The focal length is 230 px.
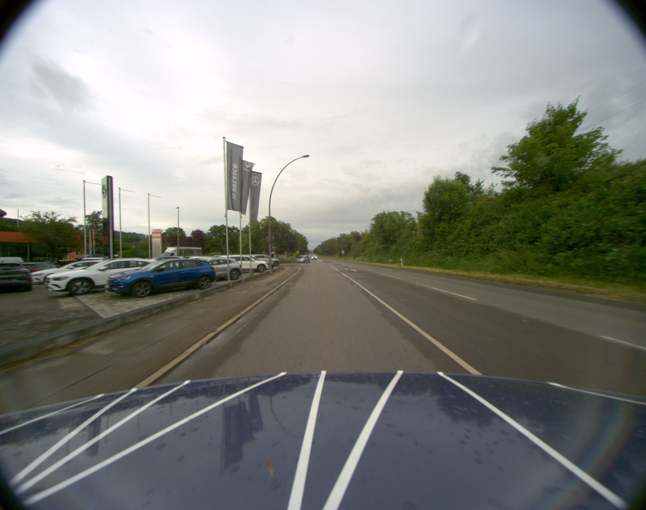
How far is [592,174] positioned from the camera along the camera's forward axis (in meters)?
11.3

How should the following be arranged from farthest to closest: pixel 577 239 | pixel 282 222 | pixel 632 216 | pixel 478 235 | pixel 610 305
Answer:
1. pixel 282 222
2. pixel 478 235
3. pixel 577 239
4. pixel 632 216
5. pixel 610 305

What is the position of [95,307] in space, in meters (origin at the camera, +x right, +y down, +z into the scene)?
(-8.47, 1.86, 8.41)

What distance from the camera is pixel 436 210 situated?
76.4ft

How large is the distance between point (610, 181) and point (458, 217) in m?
11.7

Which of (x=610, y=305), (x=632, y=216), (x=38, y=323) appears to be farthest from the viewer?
(x=632, y=216)

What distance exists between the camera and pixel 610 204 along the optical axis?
9.58 metres

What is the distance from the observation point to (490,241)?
1569 cm

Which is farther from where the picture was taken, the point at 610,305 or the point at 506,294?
the point at 506,294

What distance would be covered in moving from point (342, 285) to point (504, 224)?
11.6 metres

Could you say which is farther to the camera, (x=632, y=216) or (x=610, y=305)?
(x=632, y=216)

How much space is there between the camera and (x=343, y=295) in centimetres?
895

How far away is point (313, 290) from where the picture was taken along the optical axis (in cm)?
1083

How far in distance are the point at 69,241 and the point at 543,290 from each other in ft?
143

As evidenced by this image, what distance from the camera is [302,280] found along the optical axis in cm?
1560

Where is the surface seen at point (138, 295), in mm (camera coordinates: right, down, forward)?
(-8806, 1796, 10733)

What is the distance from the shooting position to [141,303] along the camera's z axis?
911 cm

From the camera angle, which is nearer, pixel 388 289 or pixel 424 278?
pixel 388 289

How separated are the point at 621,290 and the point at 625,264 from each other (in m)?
1.23

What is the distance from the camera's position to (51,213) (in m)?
27.7

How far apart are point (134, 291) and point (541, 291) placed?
630 inches

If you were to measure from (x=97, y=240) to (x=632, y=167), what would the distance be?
8285cm

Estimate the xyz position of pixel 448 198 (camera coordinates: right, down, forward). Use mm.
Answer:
(12276, -5800, 22346)
